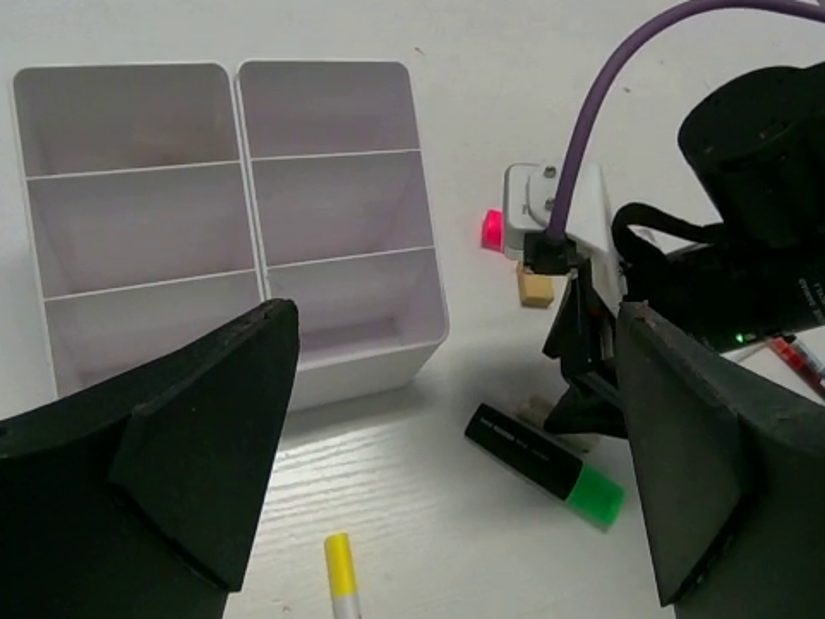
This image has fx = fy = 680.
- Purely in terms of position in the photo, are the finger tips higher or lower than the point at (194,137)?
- Lower
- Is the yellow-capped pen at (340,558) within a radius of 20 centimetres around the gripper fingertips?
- Nope
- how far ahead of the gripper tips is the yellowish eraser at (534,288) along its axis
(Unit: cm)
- 19.5 centimetres
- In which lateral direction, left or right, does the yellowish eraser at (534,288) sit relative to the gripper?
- Right
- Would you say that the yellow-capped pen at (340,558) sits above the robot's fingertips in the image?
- Nope
